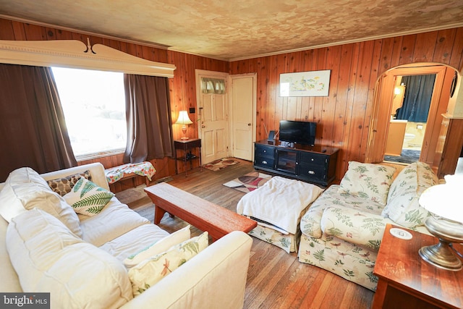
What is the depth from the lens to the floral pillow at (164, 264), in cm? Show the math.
Edges: (131, 284), (208, 237)
True span parallel to the image plane: about 41.0 cm
Apparent span = sqrt((208 - 131)^2 + (284 - 237)^2) = 90 px
Focal length: about 210 px
Depth = focal length * true span / apparent span = 210 * 41.0 / 90 = 95.7 cm
